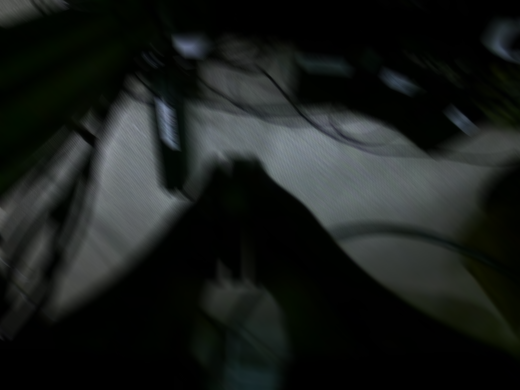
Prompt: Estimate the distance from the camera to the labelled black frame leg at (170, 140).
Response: roughly 591 mm

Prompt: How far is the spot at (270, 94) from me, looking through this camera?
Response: roughly 560 mm

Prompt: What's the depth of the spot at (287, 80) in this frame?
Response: roughly 541 mm

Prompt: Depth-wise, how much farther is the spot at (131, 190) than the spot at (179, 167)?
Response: roughly 105 mm

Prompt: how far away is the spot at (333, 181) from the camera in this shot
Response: roughly 674 mm

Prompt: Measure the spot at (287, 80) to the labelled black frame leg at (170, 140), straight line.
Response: roughly 253 mm

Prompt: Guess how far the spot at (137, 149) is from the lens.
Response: roughly 658 mm

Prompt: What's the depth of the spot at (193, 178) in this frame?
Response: roughly 688 mm

